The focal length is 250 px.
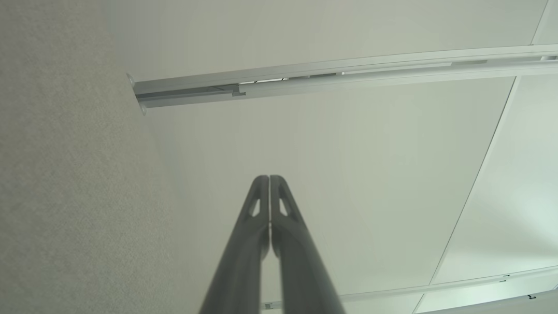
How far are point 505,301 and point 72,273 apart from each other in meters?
1.776

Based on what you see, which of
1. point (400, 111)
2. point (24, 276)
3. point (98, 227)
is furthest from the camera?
point (400, 111)

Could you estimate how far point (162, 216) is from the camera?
0.379 meters

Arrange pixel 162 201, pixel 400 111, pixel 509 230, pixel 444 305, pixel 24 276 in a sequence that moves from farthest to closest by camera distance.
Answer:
pixel 444 305
pixel 509 230
pixel 400 111
pixel 162 201
pixel 24 276

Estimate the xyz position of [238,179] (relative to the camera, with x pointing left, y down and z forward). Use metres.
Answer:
(0.126, 0.069, 0.787)

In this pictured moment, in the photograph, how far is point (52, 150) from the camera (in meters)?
0.183

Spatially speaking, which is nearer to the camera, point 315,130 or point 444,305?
point 315,130

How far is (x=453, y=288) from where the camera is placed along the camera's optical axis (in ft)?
3.860

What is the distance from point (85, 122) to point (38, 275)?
0.433ft

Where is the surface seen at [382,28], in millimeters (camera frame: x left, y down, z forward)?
(-243, -302, 601)

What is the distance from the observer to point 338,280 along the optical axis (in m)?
1.079

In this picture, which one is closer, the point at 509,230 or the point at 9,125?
the point at 9,125

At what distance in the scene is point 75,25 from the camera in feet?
0.759

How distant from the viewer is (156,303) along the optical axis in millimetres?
311

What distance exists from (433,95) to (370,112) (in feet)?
0.587

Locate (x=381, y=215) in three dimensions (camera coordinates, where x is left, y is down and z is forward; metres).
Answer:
(-0.368, 0.208, 0.912)

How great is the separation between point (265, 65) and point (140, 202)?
0.435 m

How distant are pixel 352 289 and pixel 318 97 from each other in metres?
0.903

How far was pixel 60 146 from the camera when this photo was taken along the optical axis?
191 millimetres

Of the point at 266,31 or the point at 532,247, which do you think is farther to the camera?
the point at 532,247

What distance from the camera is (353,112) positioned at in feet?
2.325

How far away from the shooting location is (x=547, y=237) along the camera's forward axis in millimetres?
1057

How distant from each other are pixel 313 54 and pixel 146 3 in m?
0.378
